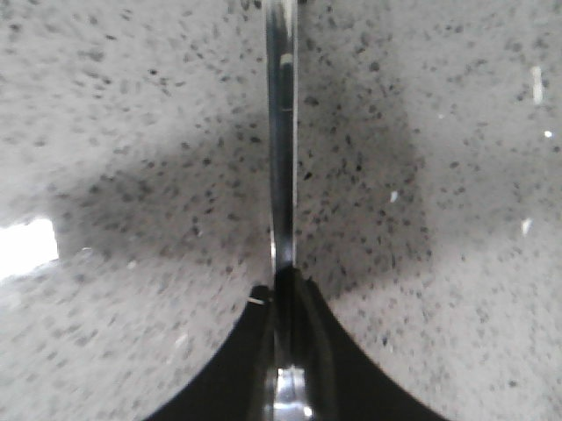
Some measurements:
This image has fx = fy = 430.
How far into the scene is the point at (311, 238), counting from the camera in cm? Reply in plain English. Depth: 13.1 cm.
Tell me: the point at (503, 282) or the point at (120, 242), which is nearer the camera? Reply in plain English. The closer one is the point at (120, 242).
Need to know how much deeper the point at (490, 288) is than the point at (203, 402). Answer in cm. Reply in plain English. The gap is 8.1 cm.
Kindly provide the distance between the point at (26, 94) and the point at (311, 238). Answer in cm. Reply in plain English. Estimated: 8.4 cm.
